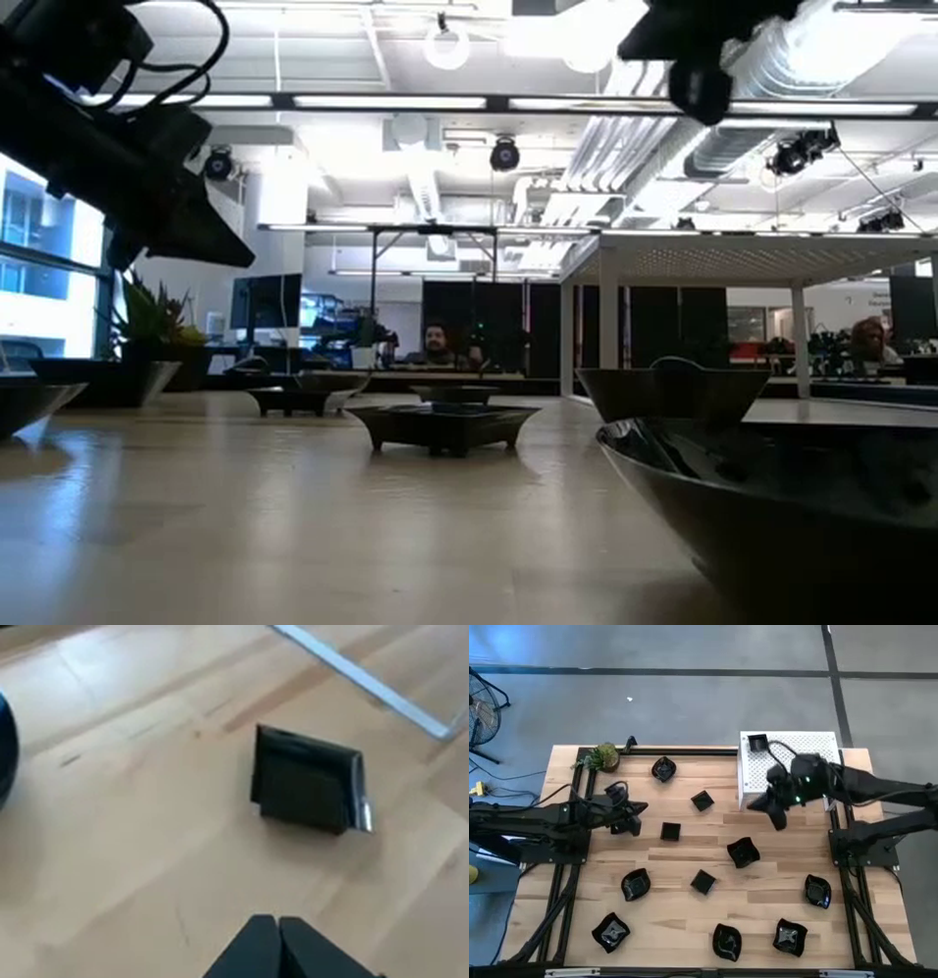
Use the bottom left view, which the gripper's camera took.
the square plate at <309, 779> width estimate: 6.1 cm.
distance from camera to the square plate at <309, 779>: 31.9 cm.
